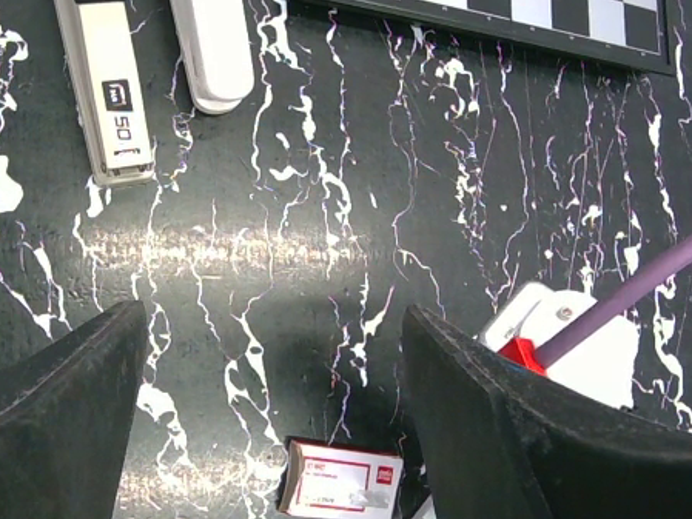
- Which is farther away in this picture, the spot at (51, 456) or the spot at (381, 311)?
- The spot at (381, 311).
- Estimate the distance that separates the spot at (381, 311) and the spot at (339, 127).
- Approx. 120 mm.
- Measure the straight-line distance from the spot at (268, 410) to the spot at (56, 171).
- Approx. 178 mm.
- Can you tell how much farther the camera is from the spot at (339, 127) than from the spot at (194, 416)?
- Approx. 56 mm.
